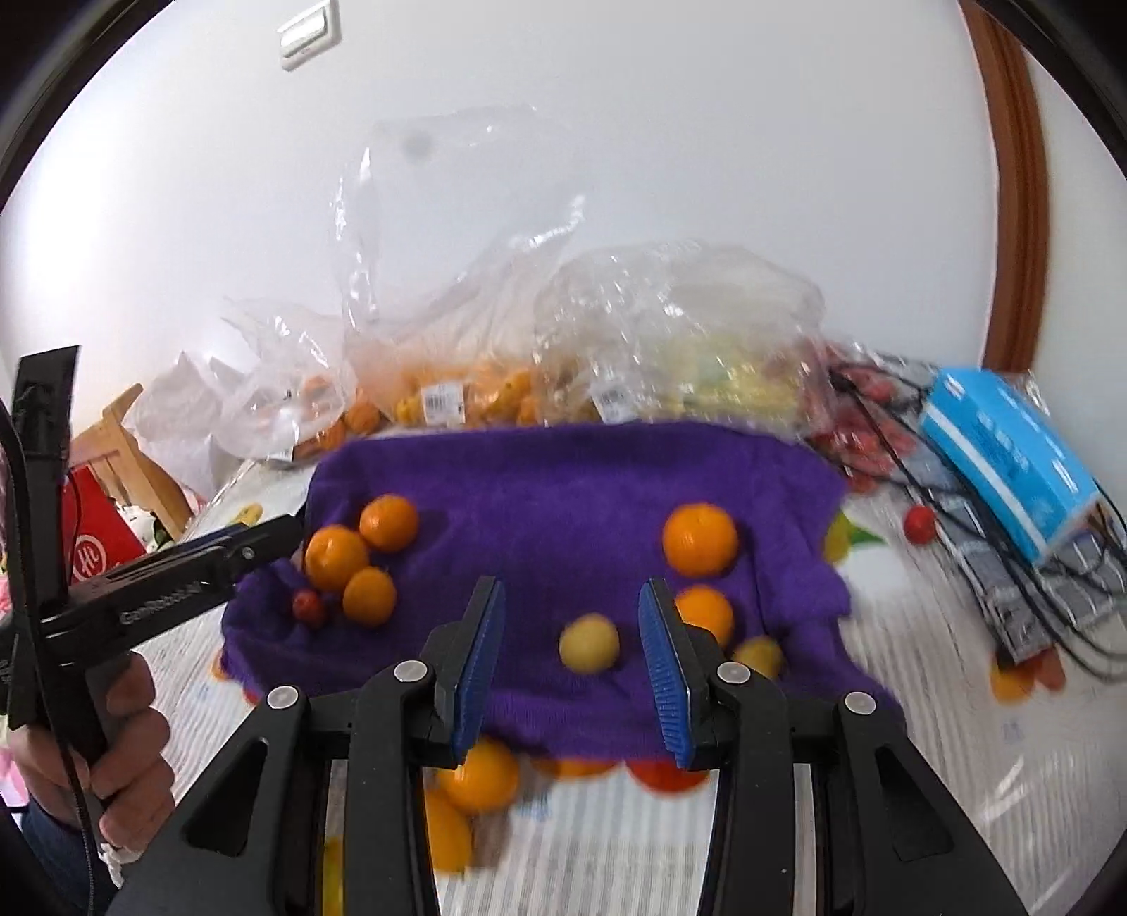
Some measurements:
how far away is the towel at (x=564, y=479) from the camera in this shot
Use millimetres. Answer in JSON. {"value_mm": 313}
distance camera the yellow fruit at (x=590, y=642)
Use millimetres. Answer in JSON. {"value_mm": 185}
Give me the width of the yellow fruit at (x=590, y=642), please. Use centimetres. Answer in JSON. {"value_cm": 2.8}
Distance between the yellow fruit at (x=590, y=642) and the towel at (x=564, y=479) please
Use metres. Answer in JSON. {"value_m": 0.148}
